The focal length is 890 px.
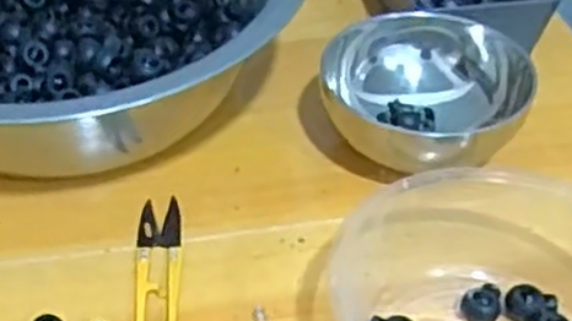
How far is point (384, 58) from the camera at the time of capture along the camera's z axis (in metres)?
0.519

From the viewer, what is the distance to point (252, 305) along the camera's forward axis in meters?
0.437

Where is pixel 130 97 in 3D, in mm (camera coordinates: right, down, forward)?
(-76, -31, 427)

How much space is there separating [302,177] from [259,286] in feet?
0.278

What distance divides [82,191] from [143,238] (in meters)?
0.055

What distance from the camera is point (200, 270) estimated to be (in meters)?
0.451

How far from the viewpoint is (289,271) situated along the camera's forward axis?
0.455m

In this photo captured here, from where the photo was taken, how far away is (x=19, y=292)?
430 millimetres

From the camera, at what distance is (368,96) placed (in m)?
0.519

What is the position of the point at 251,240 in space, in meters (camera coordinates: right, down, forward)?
(-0.019, 0.043, 0.470)

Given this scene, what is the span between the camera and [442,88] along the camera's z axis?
0.518 metres

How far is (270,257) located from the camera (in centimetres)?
46.3

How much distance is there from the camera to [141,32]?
21.55 inches

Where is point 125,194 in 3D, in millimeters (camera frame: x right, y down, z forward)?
(-90, 19, 491)
